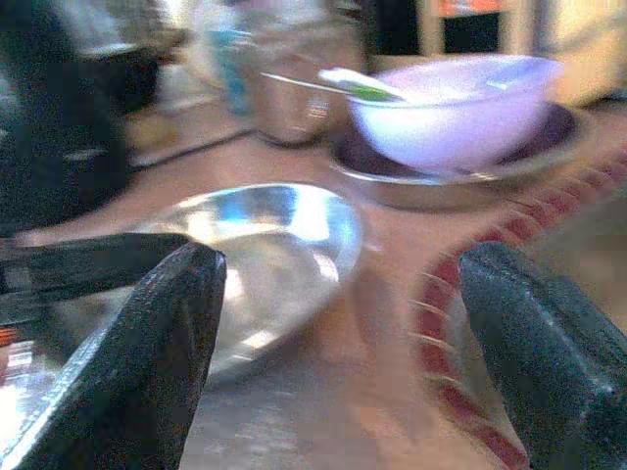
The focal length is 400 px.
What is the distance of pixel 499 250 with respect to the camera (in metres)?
0.088

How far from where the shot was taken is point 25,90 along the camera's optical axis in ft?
1.074

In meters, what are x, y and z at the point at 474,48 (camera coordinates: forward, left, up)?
(0.329, -0.137, 0.152)

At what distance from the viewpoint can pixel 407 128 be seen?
0.807 ft

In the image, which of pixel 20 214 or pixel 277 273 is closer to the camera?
pixel 277 273

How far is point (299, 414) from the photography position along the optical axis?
145 millimetres

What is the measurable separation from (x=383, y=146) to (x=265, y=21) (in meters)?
0.184

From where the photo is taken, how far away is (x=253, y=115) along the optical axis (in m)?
0.447

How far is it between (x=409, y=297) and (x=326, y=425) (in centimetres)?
7.4

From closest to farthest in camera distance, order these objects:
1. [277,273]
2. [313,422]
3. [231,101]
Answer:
[313,422], [277,273], [231,101]

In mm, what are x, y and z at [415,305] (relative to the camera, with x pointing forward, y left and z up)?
(182, -48, -36)

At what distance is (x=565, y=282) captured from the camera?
0.072 metres

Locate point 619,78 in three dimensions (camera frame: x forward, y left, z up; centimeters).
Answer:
(32.9, -25.9, 12.6)

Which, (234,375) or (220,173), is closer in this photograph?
(234,375)

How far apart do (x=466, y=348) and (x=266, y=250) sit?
130mm

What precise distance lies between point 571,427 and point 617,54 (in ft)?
1.198

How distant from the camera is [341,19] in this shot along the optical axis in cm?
37.3

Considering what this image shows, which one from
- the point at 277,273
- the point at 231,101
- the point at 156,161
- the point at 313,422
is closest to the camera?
the point at 313,422

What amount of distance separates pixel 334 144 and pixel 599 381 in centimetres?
27.2

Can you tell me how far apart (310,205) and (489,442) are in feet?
0.499

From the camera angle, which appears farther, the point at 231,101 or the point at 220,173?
the point at 231,101

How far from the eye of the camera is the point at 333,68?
1.249 feet

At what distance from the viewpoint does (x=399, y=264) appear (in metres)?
0.210
